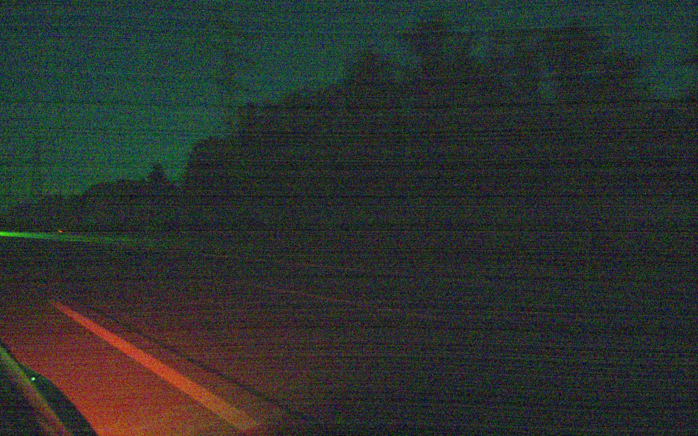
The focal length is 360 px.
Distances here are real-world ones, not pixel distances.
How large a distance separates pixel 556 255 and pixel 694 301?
2.55 metres

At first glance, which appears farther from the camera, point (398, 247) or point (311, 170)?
point (311, 170)

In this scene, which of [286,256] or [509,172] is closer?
[286,256]

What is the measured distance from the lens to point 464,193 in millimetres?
36069

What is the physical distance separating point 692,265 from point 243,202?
5305 centimetres

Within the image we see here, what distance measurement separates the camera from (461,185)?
124 feet

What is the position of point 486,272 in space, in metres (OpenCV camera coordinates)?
(3.78, 1.44, 9.59)

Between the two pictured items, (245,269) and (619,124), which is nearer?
(245,269)

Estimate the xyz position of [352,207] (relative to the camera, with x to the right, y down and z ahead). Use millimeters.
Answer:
(1054, -1116, 43718)

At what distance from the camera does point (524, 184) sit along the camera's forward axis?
110 feet

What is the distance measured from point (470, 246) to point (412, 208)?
96.3ft

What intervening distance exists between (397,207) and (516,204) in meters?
12.3

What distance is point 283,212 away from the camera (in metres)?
51.9

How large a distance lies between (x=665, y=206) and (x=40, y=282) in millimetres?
33540

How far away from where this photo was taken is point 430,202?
35668 millimetres

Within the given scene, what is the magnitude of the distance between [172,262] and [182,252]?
19.8 ft

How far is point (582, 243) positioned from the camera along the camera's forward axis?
8.46 metres

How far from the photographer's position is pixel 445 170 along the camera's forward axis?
36146 millimetres

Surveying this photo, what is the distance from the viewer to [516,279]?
9.03 m

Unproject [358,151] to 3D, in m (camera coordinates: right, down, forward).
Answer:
(1.73, -7.24, 41.22)

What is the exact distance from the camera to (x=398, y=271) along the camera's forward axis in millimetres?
11061

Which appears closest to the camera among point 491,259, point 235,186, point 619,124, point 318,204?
point 491,259

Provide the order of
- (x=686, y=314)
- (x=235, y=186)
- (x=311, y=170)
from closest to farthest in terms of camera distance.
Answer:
1. (x=686, y=314)
2. (x=311, y=170)
3. (x=235, y=186)
